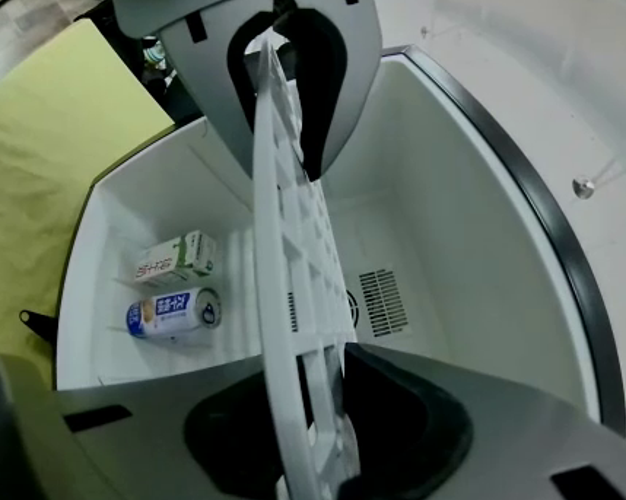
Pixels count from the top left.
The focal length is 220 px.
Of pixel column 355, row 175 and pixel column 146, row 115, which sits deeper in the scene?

Pixel column 146, row 115.

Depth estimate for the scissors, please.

I don't see the scissors anywhere in the frame.

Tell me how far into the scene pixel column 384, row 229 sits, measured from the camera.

31.9 cm.

